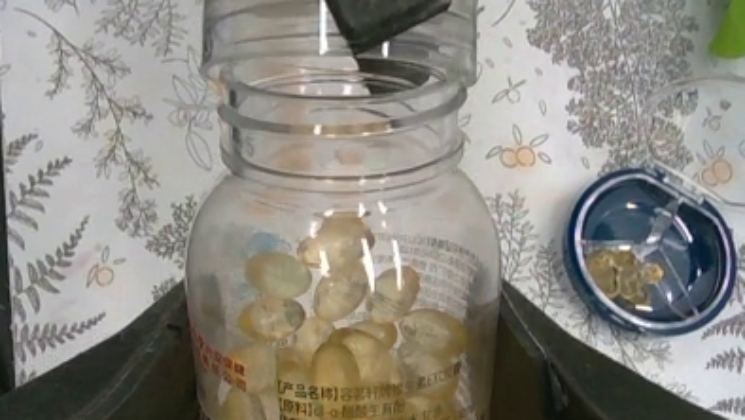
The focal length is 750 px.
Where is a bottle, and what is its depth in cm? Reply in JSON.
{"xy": [345, 243], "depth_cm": 10.1}
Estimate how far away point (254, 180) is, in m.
0.105
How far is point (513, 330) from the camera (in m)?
0.114
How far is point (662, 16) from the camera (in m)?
0.377
